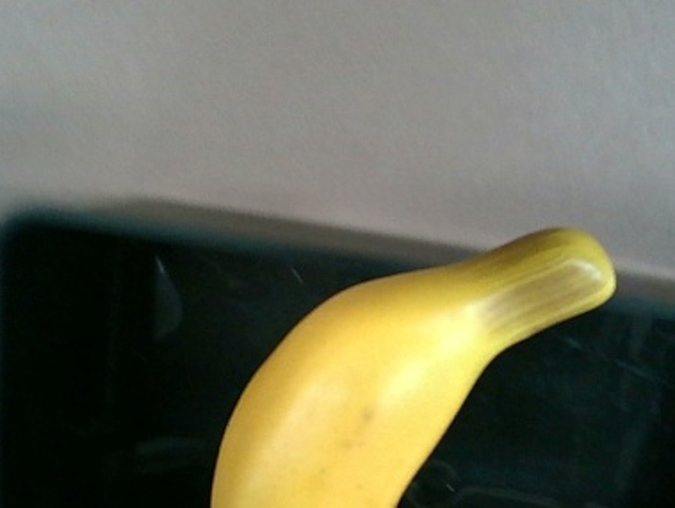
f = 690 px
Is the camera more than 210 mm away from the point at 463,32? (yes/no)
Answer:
Yes.
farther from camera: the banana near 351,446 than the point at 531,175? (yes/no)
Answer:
No.
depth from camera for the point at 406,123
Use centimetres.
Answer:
28.3 cm from the camera.
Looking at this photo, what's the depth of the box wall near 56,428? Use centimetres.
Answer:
Looks like 24.6 cm.
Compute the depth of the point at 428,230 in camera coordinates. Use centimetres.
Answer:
Depth: 29.1 cm.
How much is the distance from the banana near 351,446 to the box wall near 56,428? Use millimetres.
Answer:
About 167 mm.
